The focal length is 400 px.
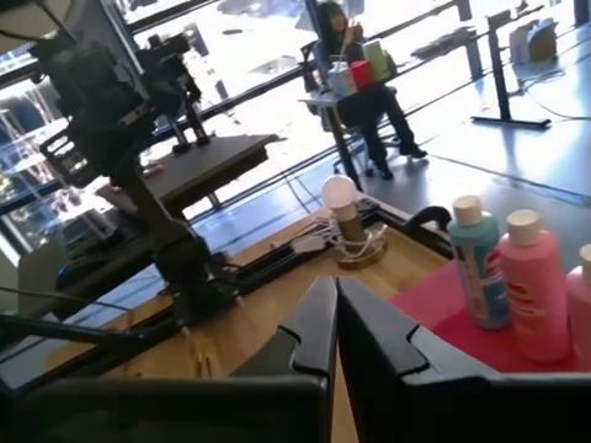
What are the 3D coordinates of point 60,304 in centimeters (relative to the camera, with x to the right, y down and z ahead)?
(-51.3, 18.2, 87.6)

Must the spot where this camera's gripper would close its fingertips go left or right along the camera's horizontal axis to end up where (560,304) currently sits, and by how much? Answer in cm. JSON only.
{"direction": "right", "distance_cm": 23.6}

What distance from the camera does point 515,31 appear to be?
154.41 inches

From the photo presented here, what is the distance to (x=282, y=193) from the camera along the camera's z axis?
366.4 centimetres

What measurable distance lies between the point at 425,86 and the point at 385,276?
3.745 metres

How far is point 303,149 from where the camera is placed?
3754mm

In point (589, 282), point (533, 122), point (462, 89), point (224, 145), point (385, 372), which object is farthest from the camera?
point (462, 89)

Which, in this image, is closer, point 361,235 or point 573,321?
point 573,321

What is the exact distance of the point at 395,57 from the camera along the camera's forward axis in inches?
100.80

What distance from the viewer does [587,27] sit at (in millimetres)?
4329

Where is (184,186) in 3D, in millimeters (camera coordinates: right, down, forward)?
(-296, -93, 1066)

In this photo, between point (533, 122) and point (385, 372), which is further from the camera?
point (533, 122)

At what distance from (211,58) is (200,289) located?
10.038 ft

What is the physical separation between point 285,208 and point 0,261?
233.8cm

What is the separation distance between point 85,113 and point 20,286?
858 millimetres

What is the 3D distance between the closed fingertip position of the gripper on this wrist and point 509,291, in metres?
0.336

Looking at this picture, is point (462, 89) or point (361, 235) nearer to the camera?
point (361, 235)

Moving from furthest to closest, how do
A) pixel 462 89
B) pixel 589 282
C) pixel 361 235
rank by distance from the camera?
1. pixel 462 89
2. pixel 361 235
3. pixel 589 282

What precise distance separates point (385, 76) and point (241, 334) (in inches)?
81.93

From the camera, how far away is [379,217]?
0.775 m

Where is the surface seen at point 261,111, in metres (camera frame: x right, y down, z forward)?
(-0.299, -0.979, 3.547)

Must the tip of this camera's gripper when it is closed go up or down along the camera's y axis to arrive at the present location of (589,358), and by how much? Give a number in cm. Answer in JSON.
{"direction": "down", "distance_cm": 8.8}

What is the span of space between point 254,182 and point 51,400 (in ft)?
12.279

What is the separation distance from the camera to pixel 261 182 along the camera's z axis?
376.1 cm

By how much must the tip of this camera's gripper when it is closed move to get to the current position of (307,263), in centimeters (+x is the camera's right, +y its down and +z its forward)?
(1.0, 6.1, 64.1)

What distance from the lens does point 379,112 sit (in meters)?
3.051

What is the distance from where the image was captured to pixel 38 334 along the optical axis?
64.5cm
